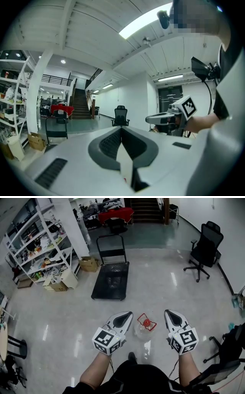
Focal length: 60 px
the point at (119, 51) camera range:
153 cm
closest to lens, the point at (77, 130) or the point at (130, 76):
The point at (77, 130)
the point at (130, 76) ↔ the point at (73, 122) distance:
382 cm
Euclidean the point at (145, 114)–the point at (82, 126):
266 cm
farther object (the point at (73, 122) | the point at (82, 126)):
The point at (73, 122)
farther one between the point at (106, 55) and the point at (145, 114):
The point at (145, 114)
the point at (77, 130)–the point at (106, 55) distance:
276 cm
